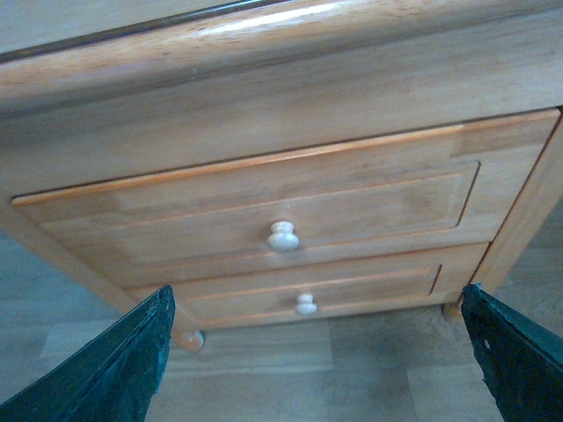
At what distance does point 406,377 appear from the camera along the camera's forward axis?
494 millimetres

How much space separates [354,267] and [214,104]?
0.730 feet

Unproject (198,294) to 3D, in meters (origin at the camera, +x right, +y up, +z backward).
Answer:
(-0.092, -0.087, -0.382)

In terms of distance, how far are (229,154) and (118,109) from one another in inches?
2.63

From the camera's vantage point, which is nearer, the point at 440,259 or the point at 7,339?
the point at 440,259

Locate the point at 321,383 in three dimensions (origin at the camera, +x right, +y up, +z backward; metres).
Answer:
(0.057, -0.246, -0.510)

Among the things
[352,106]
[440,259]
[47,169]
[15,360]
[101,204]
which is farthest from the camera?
[15,360]

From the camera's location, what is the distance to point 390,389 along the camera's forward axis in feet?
1.602

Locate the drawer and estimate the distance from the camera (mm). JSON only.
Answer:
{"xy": [265, 207], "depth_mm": 261}

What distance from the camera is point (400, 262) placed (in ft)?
1.129

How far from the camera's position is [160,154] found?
0.712 feet

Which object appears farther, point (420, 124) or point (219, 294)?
point (219, 294)

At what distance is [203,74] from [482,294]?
0.148m

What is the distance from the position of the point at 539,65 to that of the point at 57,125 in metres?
0.259

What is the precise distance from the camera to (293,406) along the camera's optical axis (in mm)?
498

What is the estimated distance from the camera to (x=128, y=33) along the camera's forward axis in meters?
0.160

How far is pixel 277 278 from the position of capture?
357 mm

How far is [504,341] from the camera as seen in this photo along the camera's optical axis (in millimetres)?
81
